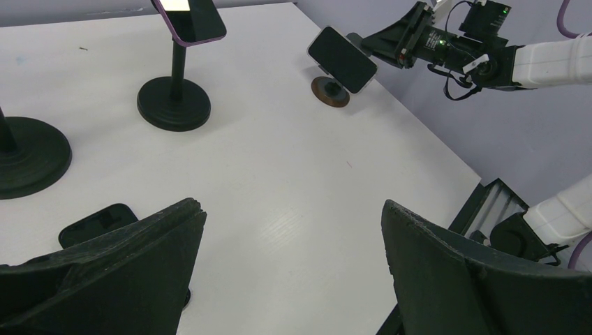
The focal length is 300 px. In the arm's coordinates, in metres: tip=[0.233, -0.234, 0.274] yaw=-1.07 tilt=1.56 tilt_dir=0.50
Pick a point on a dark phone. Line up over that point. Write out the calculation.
Dark phone: pixel (98, 222)
Where the gripper would land: (214, 320)
Gap right in the picture: about -0.152 m
Gap up in the picture: about 0.087 m
Picture right, in the arm's axes = (cos(yaw), sin(yaw)) = (cos(-1.07), sin(-1.07)) = (0.480, -0.877)
Picture up, in the arm's axes = (-sin(yaw), cos(yaw)) = (0.877, 0.480)
Move = gap right * picture right + gap up * picture up = -0.152 * (0.480, -0.877) + 0.087 * (0.877, 0.480) = (0.003, 0.175) m
New position = tip + move = (0.233, -0.234) + (0.003, 0.175) = (0.236, -0.059) m
Length of the move = sqrt(0.003^2 + 0.175^2) = 0.175 m
Lined up to begin with (within 0.02 m)? 0.175 >= 0.02, so no
